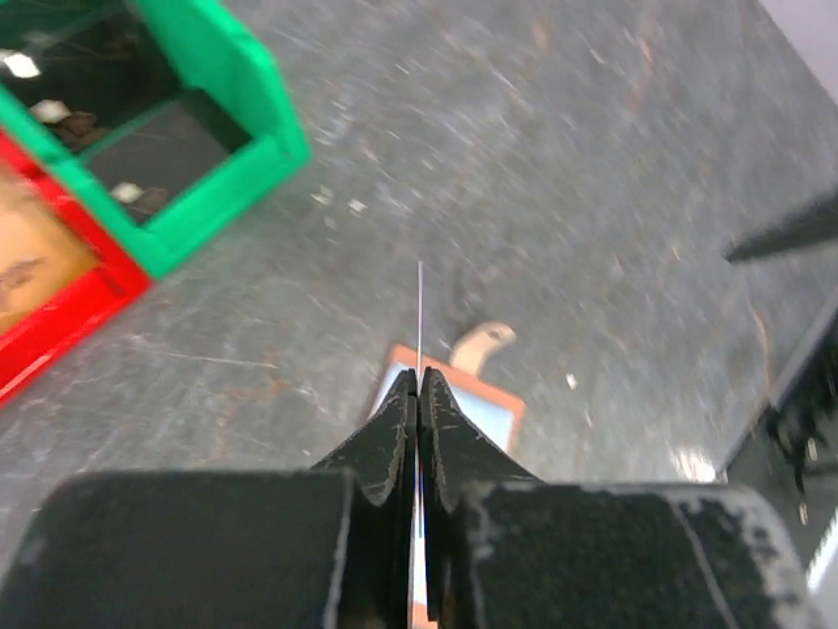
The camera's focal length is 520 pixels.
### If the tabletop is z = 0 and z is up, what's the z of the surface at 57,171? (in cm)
8.0

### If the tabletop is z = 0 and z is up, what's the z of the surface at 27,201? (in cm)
1.9

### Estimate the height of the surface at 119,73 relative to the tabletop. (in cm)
2.0

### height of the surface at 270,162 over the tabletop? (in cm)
4.0

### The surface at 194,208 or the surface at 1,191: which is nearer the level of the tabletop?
surface at 1,191

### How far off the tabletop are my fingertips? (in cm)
19.3

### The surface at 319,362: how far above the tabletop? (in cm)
0.0

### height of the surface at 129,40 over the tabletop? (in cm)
2.7

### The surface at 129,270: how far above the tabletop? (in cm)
4.0

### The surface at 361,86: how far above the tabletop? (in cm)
0.0

